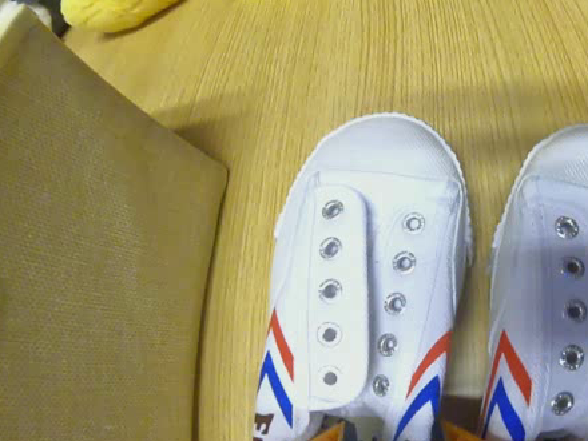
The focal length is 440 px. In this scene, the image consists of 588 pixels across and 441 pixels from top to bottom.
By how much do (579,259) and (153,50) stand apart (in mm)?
344

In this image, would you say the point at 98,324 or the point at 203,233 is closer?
the point at 98,324

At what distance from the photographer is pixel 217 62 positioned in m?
0.280

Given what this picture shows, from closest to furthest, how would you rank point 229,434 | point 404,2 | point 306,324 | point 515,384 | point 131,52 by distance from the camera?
point 515,384 → point 306,324 → point 229,434 → point 404,2 → point 131,52

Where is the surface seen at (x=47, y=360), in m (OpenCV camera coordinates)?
(-0.085, 0.050, 0.123)

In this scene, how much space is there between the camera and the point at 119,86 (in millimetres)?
326

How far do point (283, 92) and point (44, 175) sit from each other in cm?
15.1

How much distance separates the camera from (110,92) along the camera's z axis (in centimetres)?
15.8

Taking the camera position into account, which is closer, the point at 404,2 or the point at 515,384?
the point at 515,384

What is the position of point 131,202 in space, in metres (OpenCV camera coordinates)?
(-0.066, -0.009, 0.169)

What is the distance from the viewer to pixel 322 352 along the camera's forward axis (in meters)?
0.141

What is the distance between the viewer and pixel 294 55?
0.252 m

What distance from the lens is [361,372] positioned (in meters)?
0.133

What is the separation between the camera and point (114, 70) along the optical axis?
343 mm

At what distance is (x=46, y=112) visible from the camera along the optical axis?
0.128 meters

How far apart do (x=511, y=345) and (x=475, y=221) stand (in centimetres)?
7.2

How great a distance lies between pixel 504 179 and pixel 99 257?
0.169 m

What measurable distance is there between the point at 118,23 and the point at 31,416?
13.92 inches

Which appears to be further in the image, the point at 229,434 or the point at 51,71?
the point at 229,434

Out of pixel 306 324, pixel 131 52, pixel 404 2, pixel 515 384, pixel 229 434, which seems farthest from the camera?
pixel 131 52

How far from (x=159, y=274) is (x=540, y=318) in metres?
0.149

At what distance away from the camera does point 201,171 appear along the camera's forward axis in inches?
8.35

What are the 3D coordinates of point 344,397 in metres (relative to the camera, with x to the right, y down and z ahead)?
(0.014, 0.066, 0.131)
